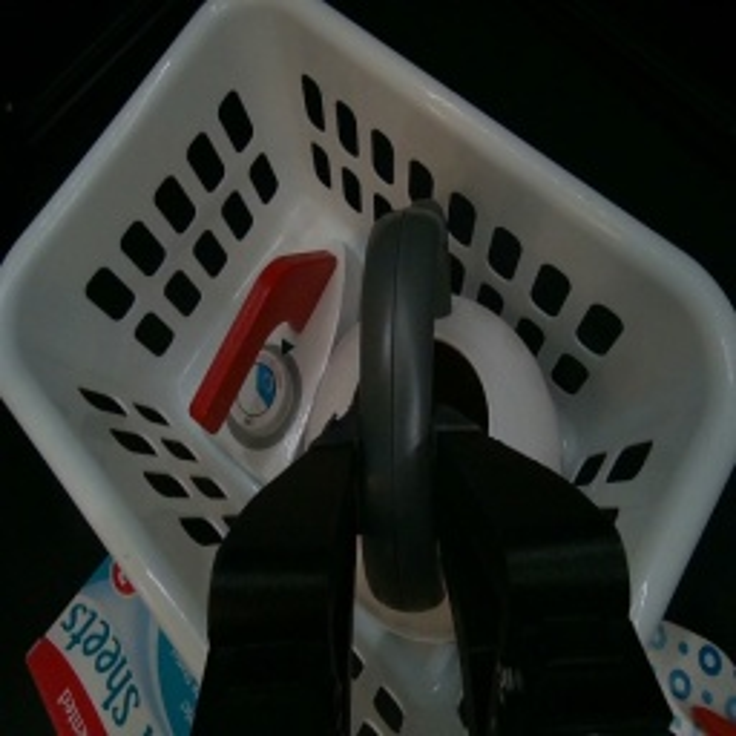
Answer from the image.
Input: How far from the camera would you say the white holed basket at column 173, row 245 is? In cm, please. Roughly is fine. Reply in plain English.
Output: Estimated at 25 centimeters.
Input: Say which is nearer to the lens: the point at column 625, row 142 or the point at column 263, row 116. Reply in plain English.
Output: Pretty sure it's the point at column 263, row 116.
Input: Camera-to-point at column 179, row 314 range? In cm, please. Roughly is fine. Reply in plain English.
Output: Roughly 27 centimeters from the viewpoint.
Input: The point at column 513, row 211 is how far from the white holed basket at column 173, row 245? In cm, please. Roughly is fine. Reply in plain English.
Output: They're about 18 centimeters apart.
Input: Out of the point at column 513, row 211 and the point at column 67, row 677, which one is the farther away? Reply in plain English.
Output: The point at column 67, row 677 is farther.
